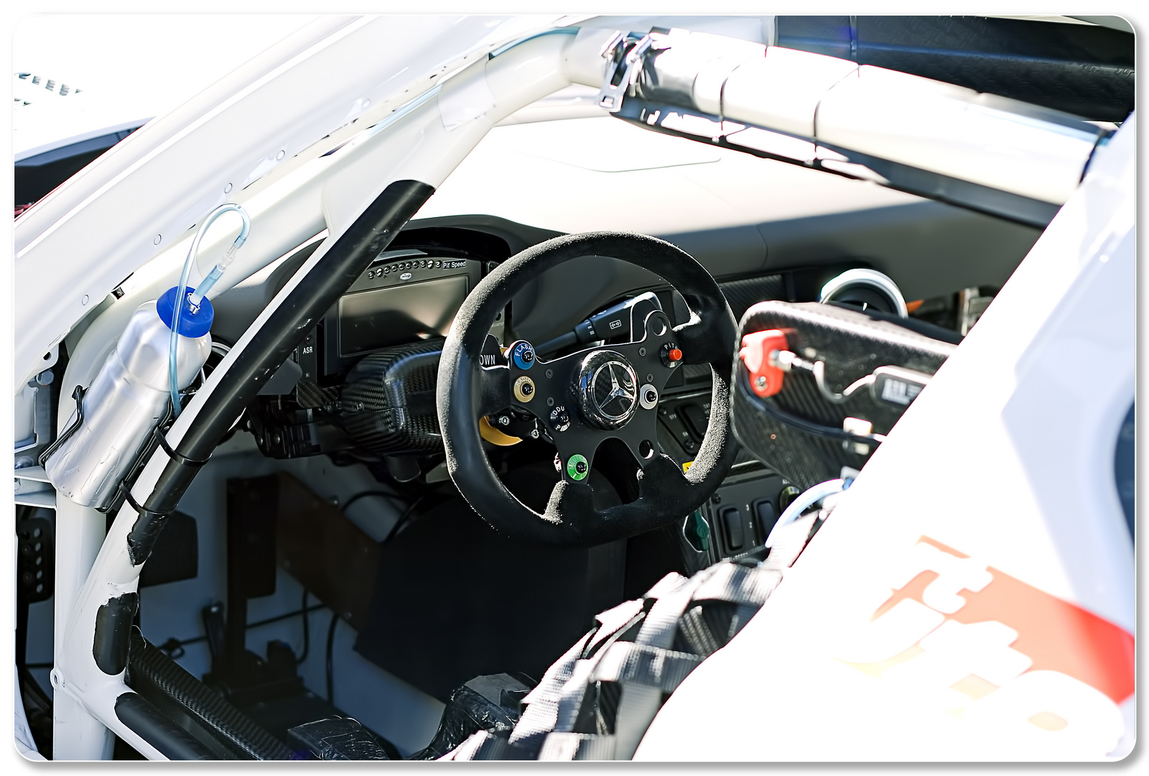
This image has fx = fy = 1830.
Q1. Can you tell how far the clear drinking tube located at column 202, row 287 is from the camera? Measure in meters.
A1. That's 1.72 meters.

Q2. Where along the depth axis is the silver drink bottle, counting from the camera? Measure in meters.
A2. That's 1.72 meters.

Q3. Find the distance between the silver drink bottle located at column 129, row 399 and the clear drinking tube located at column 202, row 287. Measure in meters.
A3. Straight line: 0.13 meters.

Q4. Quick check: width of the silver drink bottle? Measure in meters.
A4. I'd say 0.07 meters.

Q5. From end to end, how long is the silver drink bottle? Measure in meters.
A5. I'd guess 0.23 meters.

